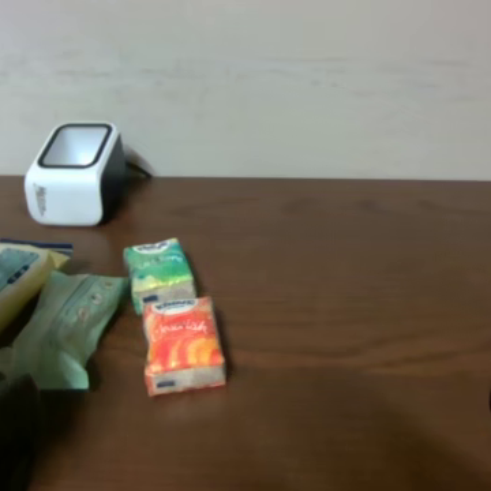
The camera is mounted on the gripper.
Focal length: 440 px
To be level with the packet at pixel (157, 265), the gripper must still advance 26.7cm.
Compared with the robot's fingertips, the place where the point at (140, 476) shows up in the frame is lower.
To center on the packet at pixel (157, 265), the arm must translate left.
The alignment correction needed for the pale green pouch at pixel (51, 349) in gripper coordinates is 13.6cm left and 11.4cm down.
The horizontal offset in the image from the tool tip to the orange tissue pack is 4.7cm left.
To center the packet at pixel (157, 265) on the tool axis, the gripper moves 8.6cm left and 10.4cm down.
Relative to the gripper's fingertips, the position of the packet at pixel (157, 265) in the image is higher.
